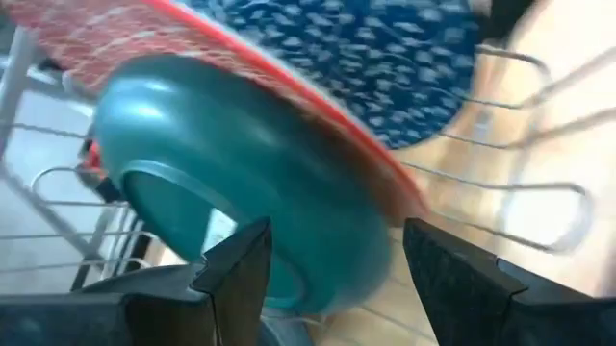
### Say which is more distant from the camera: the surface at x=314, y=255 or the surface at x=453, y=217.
the surface at x=453, y=217

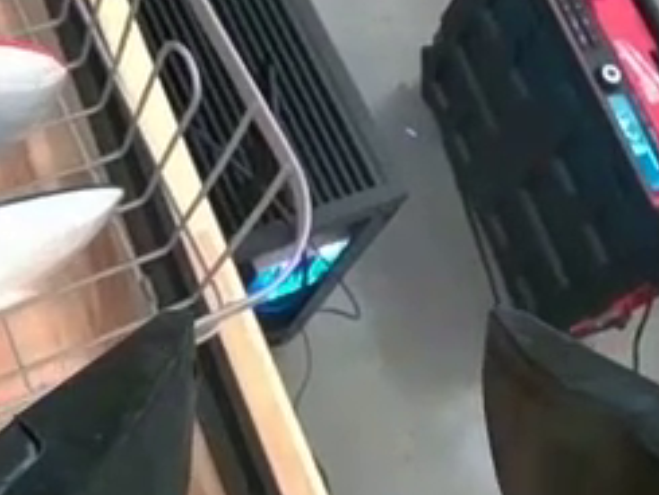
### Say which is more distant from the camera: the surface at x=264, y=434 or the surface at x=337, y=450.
the surface at x=337, y=450

